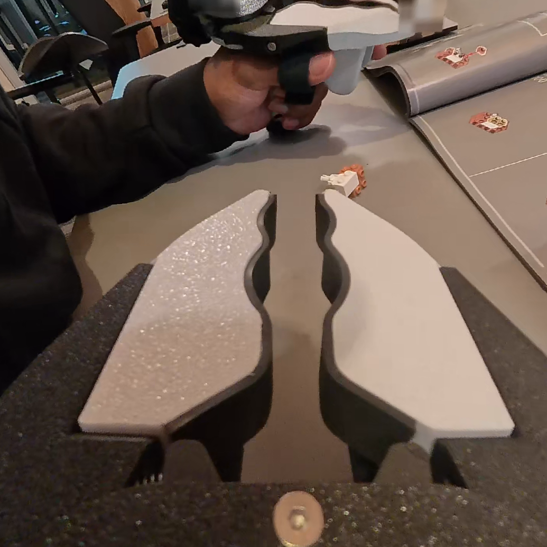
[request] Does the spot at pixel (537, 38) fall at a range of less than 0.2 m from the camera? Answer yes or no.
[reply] no
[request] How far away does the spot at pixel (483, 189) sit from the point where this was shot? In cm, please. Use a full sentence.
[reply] From the viewpoint of this photo, the spot at pixel (483, 189) is 24.1 cm away.
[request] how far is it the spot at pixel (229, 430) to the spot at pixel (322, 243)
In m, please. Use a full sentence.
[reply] The spot at pixel (322, 243) lies at a distance from the spot at pixel (229, 430) of about 0.062 m.
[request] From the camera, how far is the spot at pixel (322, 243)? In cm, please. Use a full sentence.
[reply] The camera sees the spot at pixel (322, 243) at a depth of 12.2 cm.
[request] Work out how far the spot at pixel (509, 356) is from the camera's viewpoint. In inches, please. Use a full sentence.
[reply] The spot at pixel (509, 356) appears at a camera distance of 2.9 in.
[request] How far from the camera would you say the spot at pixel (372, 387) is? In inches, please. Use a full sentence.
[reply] The distance from the camera to the spot at pixel (372, 387) is 2.8 in.
